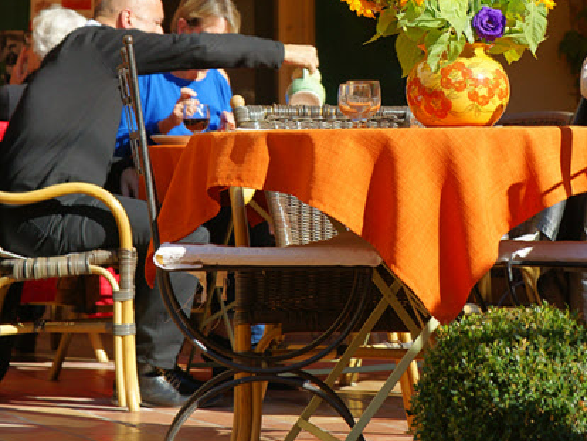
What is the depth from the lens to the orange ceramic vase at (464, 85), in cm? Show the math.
Edges: (406, 85), (509, 85)
Real span parallel to the image plane: about 24.8 cm
Apparent span = 509 - 406 = 103 px
Focal length: about 3270 px
Distance = focal length * real span / apparent span = 3270 * 24.8 / 103 = 787.3 cm
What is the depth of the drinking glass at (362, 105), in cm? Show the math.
Edges: (360, 80), (360, 125)
Real span parallel to the image plane: about 11.8 cm
Apparent span = 125 - 80 = 45 px
Distance = focal length * real span / apparent span = 3270 * 11.8 / 45 = 857.5 cm
